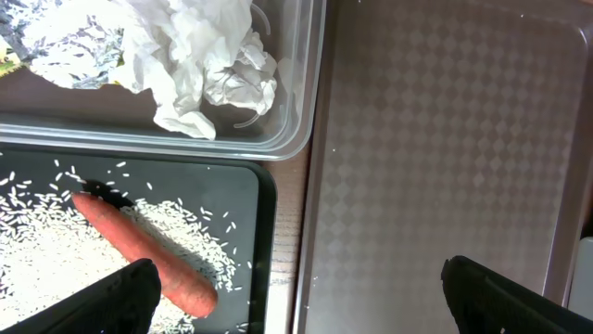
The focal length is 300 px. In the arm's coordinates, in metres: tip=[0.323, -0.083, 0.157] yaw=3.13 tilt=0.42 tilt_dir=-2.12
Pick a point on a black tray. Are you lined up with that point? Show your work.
Black tray: at (255, 204)
Where the gripper would land: (254, 188)
Offset right in the picture ~ 0.000 m
Offset up in the picture ~ -0.014 m
Picture right, in the arm's axes = (cos(yaw), sin(yaw)) = (cos(3.13), sin(3.13)) = (-1.000, 0.012)
Picture up, in the arm's axes = (-sin(yaw), cos(yaw)) = (-0.012, -1.000)
Move = offset right * picture right + offset up * picture up = 0.000 * (-1.000, 0.012) + (-0.014) * (-0.012, -1.000) = (0.000, 0.014) m
Target = tip + move = (0.323, -0.083) + (0.000, 0.014) = (0.323, -0.069) m
Distance to move = sqrt(0.000**2 + 0.014**2) = 0.014 m
Lined up (within 0.02 m)? 0.014 < 0.02, so yes
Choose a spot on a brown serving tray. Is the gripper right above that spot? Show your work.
Brown serving tray: at (445, 139)
Where the gripper would land: (254, 188)
Offset right in the picture ~ 0.180 m
Offset up in the picture ~ 0.043 m
Picture right, in the arm's axes = (cos(yaw), sin(yaw)) = (cos(3.13), sin(3.13)) = (-1.000, 0.012)
Picture up, in the arm's axes = (-sin(yaw), cos(yaw)) = (-0.012, -1.000)
Move = offset right * picture right + offset up * picture up = 0.180 * (-1.000, 0.012) + 0.043 * (-0.012, -1.000) = (-0.181, -0.041) m
Target = tip + move = (0.323, -0.083) + (-0.181, -0.041) = (0.142, -0.124) m
Distance to move = sqrt((-0.181)**2 + (-0.041)**2) = 0.186 m
Lined up (within 0.02 m)? 0.186 >= 0.02, so no
